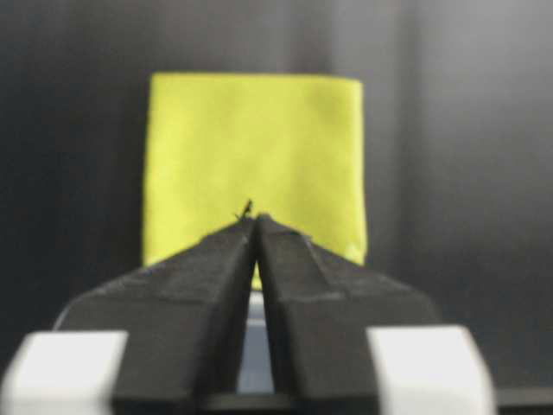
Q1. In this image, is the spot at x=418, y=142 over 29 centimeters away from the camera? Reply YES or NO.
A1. YES

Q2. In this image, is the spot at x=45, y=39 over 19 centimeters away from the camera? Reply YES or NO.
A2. YES

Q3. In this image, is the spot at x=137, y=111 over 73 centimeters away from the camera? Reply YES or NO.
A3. NO

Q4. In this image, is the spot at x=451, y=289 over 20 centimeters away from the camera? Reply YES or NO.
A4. YES

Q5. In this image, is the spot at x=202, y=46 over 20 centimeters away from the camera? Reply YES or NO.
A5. YES

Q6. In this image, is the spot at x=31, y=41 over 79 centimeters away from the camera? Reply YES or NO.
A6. NO

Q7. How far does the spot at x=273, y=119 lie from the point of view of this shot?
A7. It's roughly 36.8 centimeters from the lens.

